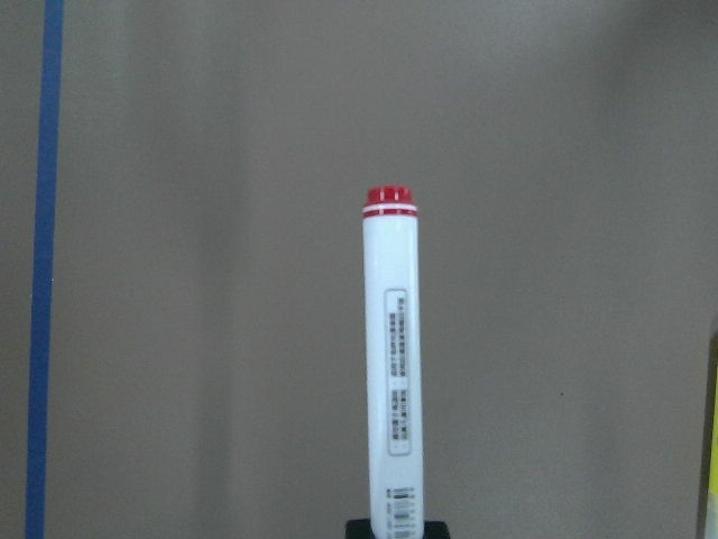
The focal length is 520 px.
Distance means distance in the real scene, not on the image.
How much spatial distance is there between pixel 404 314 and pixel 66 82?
248 millimetres

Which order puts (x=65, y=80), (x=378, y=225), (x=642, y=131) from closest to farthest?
(x=378, y=225)
(x=65, y=80)
(x=642, y=131)

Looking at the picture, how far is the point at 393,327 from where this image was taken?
0.13 metres

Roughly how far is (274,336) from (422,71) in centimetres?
16.8

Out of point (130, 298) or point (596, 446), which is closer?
point (130, 298)

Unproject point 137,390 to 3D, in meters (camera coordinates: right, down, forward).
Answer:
(-0.120, 0.064, 0.283)

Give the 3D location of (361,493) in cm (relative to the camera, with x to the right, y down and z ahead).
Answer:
(0.2, 12.5, 29.4)

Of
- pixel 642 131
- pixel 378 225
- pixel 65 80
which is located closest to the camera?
pixel 378 225

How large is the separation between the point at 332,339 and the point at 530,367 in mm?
115

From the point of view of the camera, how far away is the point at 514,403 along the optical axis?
0.30 m

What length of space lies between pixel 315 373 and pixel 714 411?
23.7 cm

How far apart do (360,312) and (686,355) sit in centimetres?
19.4

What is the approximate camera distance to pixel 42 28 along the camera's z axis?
27.3 centimetres

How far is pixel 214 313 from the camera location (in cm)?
28.5

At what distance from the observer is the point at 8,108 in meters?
0.27

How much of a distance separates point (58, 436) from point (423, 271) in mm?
218

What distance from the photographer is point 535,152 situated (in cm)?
29.5

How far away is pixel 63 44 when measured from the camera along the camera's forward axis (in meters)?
0.27

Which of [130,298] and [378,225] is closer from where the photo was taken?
[378,225]

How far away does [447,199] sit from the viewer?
29.2 cm

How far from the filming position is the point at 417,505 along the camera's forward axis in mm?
127

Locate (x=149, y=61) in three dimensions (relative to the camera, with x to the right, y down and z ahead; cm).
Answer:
(-11.2, -11.2, 27.8)
